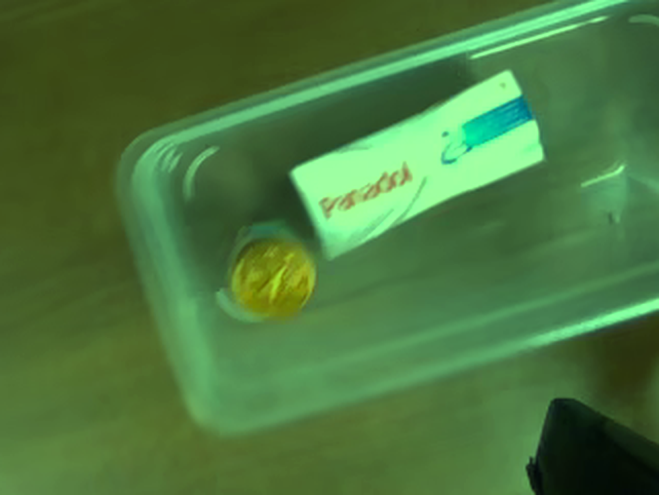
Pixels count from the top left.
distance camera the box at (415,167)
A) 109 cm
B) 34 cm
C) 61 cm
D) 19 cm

B

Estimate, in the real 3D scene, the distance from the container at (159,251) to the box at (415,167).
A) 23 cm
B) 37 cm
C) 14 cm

C

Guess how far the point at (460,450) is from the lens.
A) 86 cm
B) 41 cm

B

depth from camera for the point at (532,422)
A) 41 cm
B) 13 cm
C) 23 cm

A

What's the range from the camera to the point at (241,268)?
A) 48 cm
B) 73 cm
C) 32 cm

C

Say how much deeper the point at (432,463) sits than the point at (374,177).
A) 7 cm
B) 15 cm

A

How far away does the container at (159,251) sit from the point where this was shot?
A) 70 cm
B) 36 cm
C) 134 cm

B

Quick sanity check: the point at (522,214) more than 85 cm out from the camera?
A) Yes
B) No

B

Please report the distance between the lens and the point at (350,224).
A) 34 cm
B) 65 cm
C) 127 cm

A

